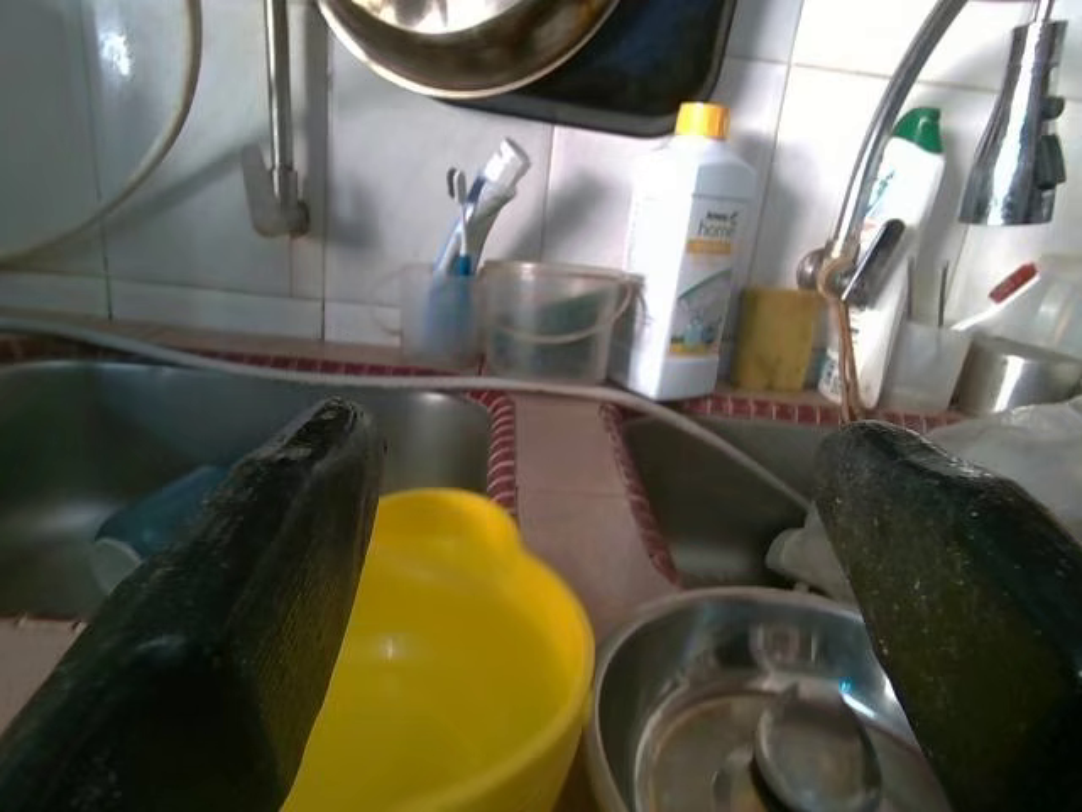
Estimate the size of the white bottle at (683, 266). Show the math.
Real span ≈ 22.1 cm
Edge pixels: (667, 398), (704, 104)
Apparent span = √((704 - 667)² + (398 - 104)²) = 296 px
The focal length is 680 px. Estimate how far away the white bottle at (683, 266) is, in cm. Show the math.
Distance from the camera = focal length × real span / apparent span = 680 × 22.1 / 296 = 50.8 cm
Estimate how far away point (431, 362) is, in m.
0.565
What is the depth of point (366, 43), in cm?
51.0
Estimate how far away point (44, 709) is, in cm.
5.0
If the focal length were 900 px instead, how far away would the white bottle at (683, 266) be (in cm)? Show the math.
Distance from the camera = focal length × real span / apparent span = 900 × 22.1 / 296 = 67.2 cm
